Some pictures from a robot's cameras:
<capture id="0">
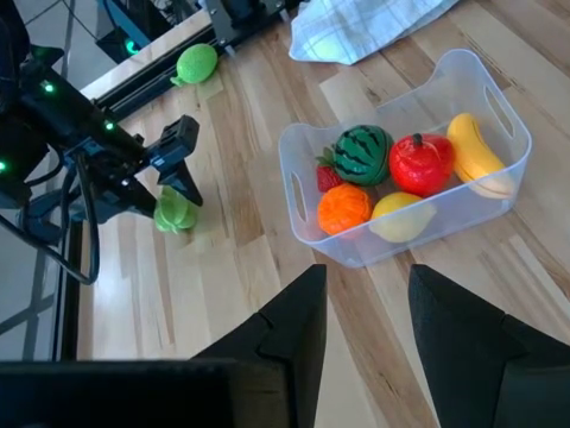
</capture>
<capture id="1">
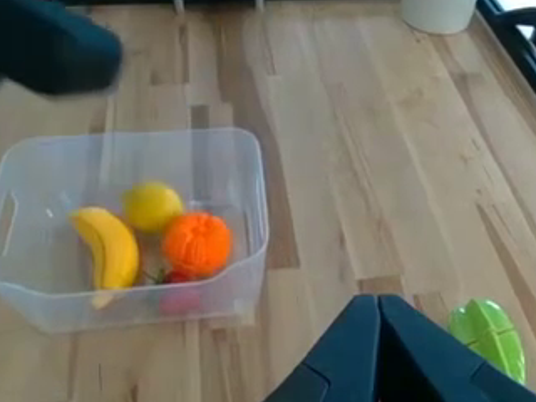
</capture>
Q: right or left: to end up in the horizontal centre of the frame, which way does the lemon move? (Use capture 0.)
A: left
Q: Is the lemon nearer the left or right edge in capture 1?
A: left
